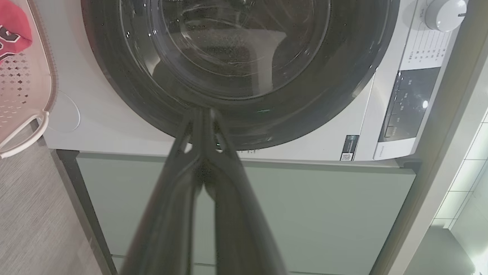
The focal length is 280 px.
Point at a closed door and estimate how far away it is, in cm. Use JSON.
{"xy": [240, 12], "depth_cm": 49.2}
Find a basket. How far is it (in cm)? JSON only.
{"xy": [17, 85], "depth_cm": 50.0}
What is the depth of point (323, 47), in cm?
46.5
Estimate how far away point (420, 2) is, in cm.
43.7
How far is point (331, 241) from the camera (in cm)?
73.6
